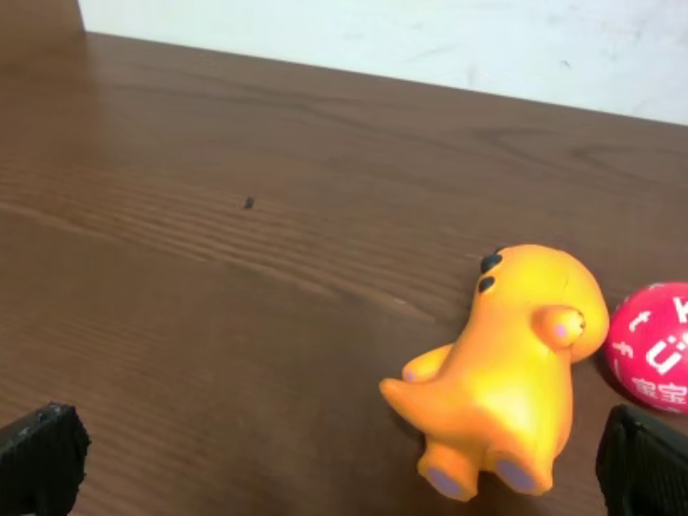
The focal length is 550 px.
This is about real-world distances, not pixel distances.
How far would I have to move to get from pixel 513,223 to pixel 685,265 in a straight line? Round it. 12 centimetres.
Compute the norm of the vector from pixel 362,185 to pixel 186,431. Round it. 24 centimetres.
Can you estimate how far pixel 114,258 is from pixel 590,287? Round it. 29 centimetres.
